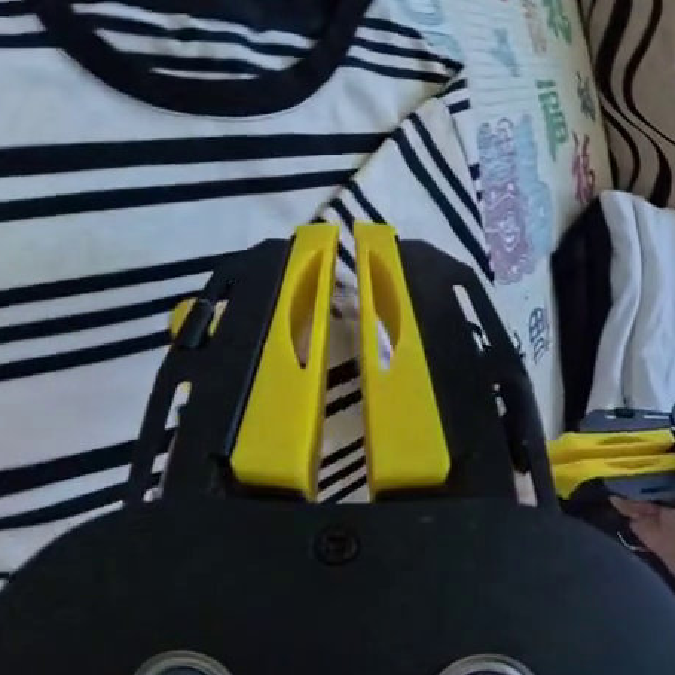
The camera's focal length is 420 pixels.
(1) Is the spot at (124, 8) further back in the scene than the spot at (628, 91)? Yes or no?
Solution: No
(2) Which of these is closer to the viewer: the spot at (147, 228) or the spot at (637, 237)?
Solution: The spot at (147, 228)
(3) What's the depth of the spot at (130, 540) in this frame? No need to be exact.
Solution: 6 centimetres
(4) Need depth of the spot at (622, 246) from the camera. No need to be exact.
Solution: 41 centimetres
